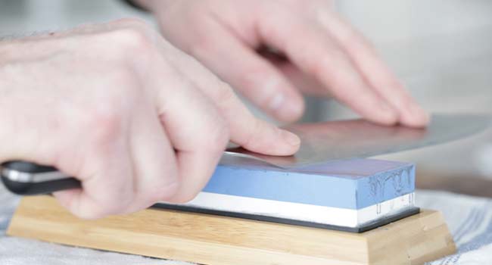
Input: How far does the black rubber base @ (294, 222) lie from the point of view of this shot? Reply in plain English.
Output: The photo places the black rubber base @ (294, 222) at a depth of 26.0in.
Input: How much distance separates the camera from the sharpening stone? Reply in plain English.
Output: In camera coordinates, the sharpening stone has a depth of 25.7in.
